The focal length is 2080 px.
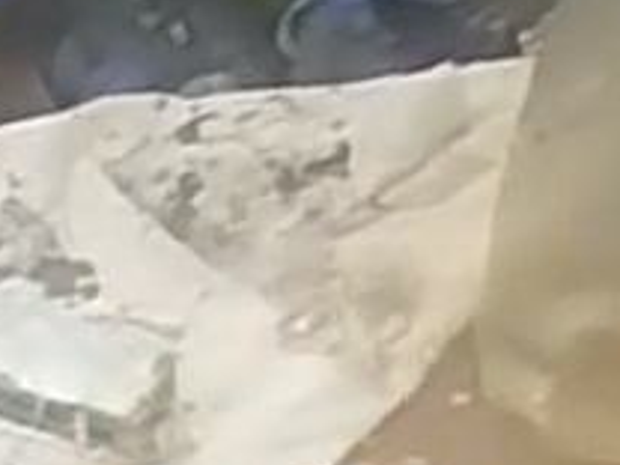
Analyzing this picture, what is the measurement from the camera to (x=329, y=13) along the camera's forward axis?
5.082 ft

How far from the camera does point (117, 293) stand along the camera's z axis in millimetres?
716

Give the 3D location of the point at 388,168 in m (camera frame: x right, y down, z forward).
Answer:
(0.029, -0.024, 0.772)

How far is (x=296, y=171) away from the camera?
2.502ft

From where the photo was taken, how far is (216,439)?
656 millimetres

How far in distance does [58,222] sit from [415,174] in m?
0.13

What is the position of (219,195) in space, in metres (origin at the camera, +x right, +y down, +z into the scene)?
(-0.033, -0.014, 0.763)

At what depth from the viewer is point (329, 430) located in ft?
2.17

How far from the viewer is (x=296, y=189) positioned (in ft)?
2.48

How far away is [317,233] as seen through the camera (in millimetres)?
746

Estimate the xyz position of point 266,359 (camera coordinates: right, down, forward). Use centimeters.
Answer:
(-1.4, 4.1, 68.0)

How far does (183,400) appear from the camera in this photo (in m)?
0.67

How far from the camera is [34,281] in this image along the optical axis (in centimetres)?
71.6
